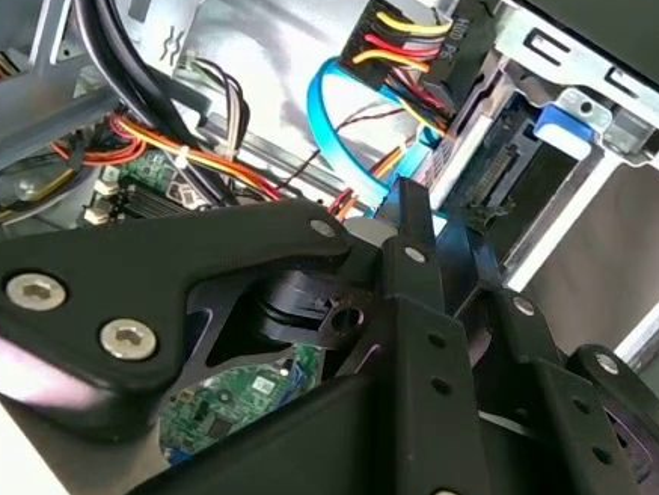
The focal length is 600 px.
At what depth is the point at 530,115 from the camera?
17.8 cm

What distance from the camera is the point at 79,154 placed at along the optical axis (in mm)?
311

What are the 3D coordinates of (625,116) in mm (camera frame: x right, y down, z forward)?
(87, -38, 168)

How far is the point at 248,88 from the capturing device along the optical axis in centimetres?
34.4

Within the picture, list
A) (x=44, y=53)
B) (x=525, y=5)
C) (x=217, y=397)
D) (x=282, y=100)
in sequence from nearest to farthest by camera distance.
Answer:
1. (x=525, y=5)
2. (x=44, y=53)
3. (x=282, y=100)
4. (x=217, y=397)

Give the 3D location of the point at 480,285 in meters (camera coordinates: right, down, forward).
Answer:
(0.033, 0.008, 0.127)

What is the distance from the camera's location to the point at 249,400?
0.423 m

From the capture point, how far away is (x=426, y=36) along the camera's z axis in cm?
15.4

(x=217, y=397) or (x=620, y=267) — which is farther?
(x=217, y=397)

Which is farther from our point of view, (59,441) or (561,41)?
(561,41)

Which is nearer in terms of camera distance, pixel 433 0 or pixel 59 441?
pixel 59 441

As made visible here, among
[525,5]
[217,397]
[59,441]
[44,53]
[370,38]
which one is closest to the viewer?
[59,441]

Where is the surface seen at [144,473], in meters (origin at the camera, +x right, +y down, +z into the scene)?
(-0.021, 0.026, 0.069)

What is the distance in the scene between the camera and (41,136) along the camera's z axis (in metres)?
0.261

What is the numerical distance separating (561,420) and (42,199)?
1.118 feet

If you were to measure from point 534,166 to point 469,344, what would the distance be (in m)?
0.083

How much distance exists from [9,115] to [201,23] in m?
0.129

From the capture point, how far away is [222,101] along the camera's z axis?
34.1 centimetres

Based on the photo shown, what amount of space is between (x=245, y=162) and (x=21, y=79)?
5.71 inches

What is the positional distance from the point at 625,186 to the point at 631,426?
213mm

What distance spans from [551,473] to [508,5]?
0.118 meters

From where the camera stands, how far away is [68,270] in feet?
0.255

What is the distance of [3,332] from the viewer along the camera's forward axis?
67 mm
